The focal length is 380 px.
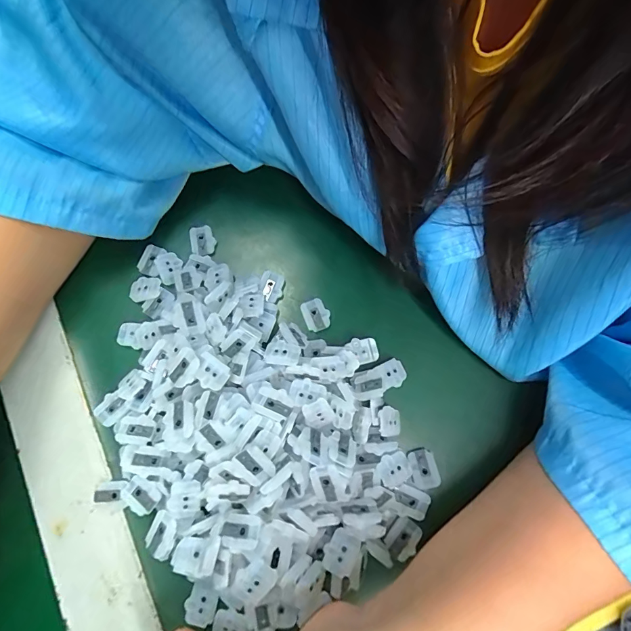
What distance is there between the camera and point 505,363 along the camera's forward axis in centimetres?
22.4

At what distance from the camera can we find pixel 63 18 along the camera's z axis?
18.9cm

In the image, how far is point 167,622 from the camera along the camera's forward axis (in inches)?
8.46

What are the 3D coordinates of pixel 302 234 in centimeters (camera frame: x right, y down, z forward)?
(-0.9, -6.0, 28.1)

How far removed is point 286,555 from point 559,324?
0.597ft

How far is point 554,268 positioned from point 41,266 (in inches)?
11.60

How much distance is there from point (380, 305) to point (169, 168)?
0.168 meters

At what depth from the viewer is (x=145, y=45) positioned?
0.618 feet

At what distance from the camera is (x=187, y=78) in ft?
0.657

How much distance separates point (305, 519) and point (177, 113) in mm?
243

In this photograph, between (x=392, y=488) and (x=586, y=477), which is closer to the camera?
(x=586, y=477)

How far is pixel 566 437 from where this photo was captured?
0.191 metres

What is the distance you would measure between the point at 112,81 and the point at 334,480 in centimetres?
24.8

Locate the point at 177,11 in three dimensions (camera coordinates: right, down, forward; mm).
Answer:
(-66, -146, 181)

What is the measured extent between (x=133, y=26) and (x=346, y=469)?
24.8 centimetres

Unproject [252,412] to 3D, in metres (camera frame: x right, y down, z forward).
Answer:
(-0.034, 0.053, 0.207)

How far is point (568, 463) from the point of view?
0.183 metres

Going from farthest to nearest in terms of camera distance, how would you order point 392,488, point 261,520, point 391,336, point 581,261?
point 391,336 → point 392,488 → point 261,520 → point 581,261

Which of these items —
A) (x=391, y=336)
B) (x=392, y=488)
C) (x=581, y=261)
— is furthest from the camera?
(x=391, y=336)

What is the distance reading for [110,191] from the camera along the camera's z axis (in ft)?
0.757

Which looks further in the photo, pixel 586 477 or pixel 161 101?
pixel 161 101

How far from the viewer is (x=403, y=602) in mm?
163

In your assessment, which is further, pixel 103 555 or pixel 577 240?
pixel 103 555
